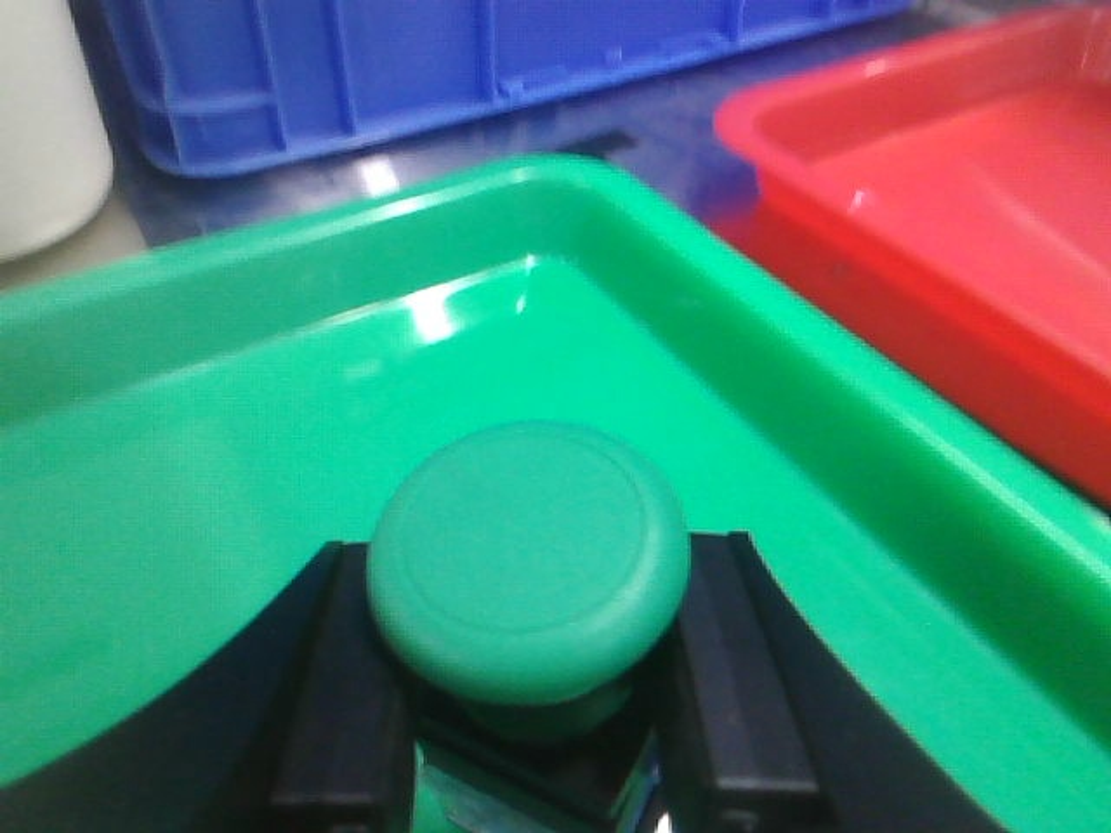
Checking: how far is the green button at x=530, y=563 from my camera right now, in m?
0.095
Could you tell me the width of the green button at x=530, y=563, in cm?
3.6
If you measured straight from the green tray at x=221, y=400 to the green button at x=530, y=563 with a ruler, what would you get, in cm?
17.6
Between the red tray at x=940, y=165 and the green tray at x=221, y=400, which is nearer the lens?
green tray
